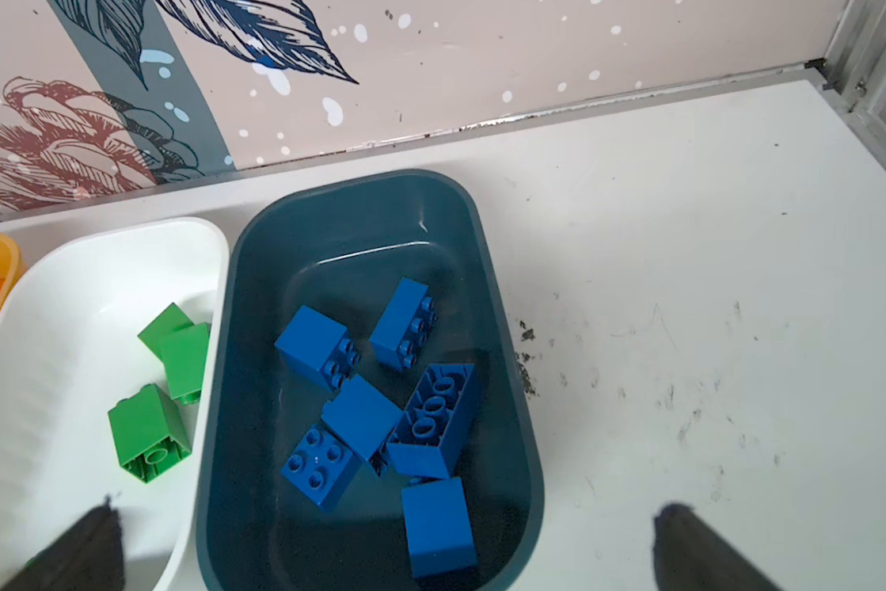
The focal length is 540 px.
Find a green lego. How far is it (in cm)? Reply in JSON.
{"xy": [150, 440], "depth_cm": 31.8}
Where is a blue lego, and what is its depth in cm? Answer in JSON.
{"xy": [435, 516], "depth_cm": 26.4}
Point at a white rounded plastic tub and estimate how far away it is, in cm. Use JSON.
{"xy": [24, 469], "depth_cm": 34.4}
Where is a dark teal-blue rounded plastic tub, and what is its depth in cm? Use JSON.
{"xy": [304, 572], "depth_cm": 28.8}
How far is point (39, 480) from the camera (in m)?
0.348
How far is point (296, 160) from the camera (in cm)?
53.6
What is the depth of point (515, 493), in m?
0.282
